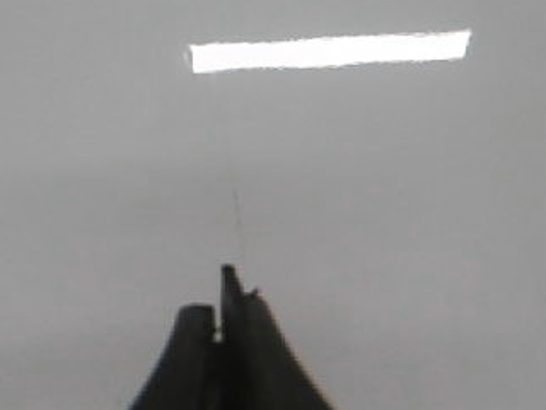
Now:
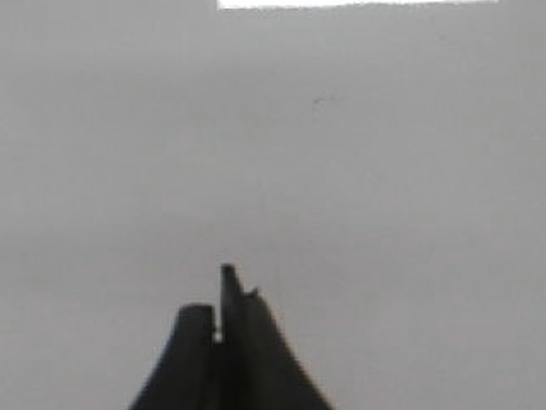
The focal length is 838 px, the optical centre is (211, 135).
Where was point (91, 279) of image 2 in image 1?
[20, 157]
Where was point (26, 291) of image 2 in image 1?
out of view
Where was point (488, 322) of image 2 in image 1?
[466, 180]
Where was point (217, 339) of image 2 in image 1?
on the gripper
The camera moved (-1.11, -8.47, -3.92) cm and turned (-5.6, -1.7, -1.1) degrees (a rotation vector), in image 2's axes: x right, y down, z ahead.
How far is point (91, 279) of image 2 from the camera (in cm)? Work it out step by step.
Match in image 1: (20, 157)
Lens distortion: small
With the camera's turn undone = (20, 157) rotated by (5.6, 1.7, 1.1) degrees = (46, 72)
Shift in y = 72 − 279 = -207 px
Pixels from centre = 72 − 135 = -63 px
Depth = (focal length × move down − pixels from centre × move ahead) ÷ shift = (838 × (-8.47) − (-63) × (-3.92)) ÷ (-207) = (-7097.86 − 246.96) ÷ (-207) = -7344.82 ÷ (-207) = 35.5 cm
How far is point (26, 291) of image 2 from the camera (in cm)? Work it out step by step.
Match in image 1: out of view, so can't triangulate
Estimated depth ≈ 35.8 cm
